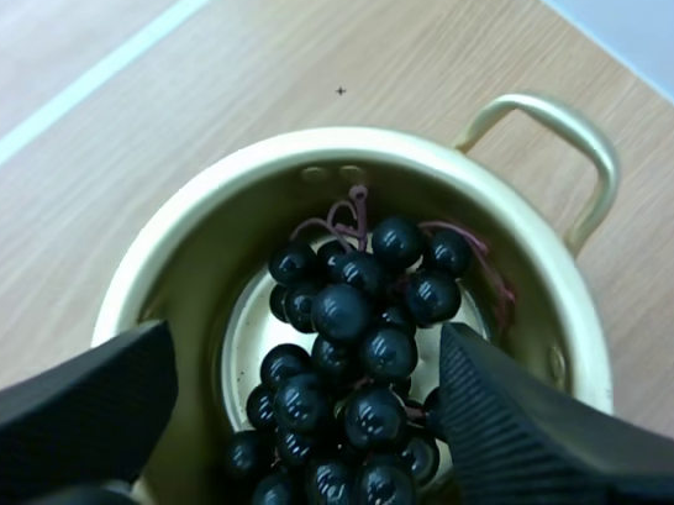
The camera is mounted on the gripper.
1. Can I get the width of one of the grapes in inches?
0.7 inches
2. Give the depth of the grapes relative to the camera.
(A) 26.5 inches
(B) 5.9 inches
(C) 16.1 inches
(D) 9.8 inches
(B)
